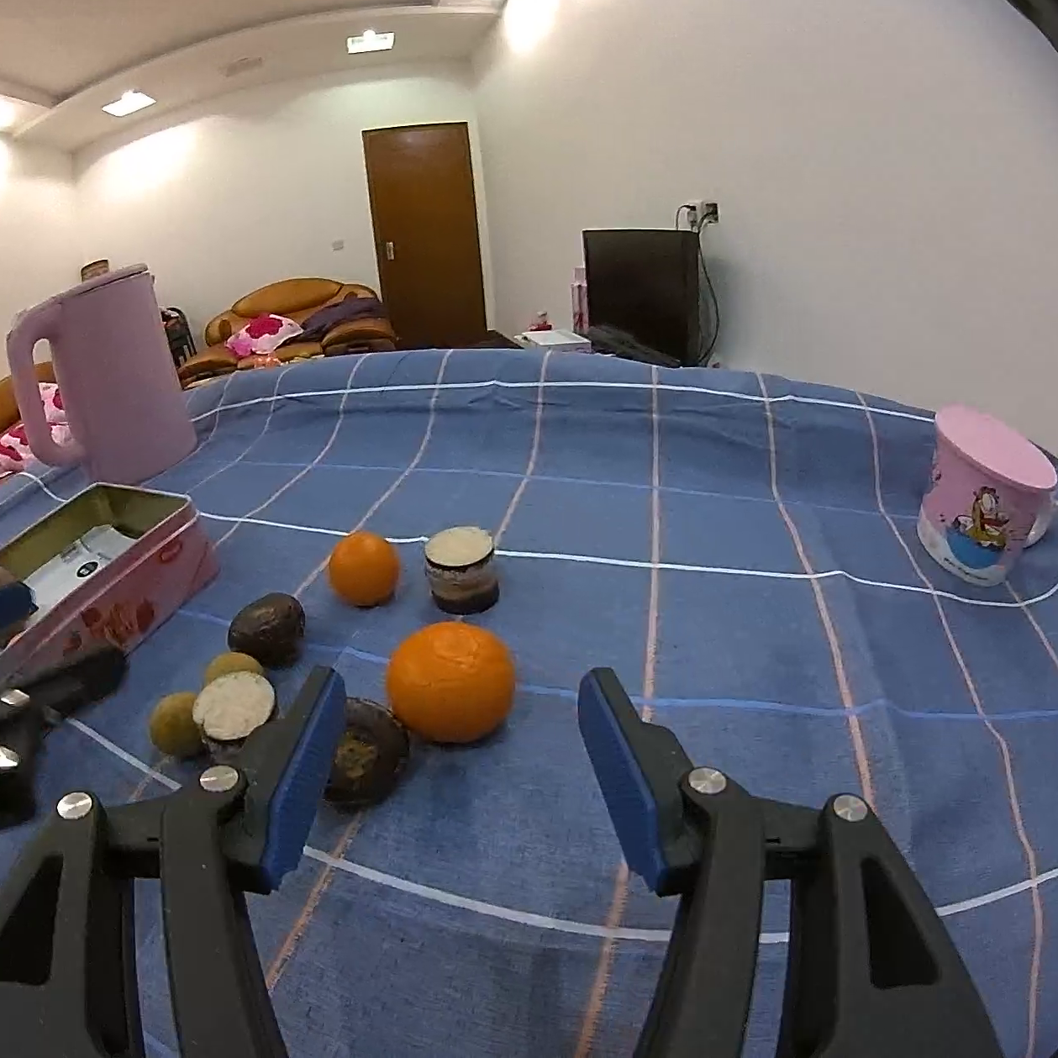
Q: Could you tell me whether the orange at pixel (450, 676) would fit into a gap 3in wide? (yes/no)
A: Yes.
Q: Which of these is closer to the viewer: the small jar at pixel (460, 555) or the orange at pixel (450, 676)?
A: The orange.
